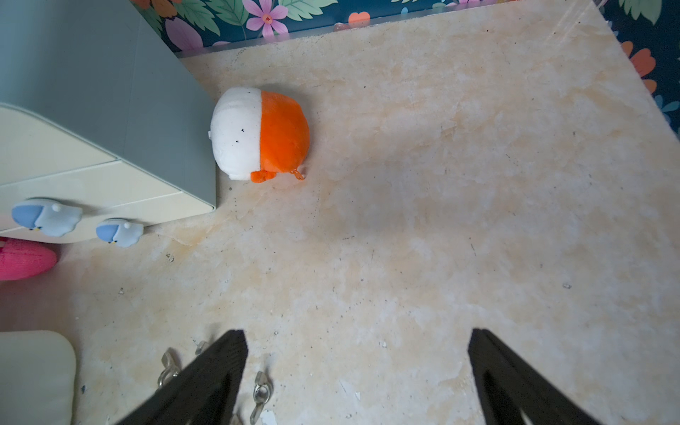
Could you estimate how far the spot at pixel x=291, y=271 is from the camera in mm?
approx. 240 mm
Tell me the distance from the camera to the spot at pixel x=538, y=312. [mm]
approx. 216 mm
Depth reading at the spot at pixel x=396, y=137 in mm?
approx. 278 mm
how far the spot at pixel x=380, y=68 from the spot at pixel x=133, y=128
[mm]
approx. 267 mm
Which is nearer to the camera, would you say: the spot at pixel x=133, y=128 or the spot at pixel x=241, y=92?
the spot at pixel x=133, y=128
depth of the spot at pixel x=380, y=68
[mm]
approx. 309 mm
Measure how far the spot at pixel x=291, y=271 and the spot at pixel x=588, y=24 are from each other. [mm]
approx. 477 mm
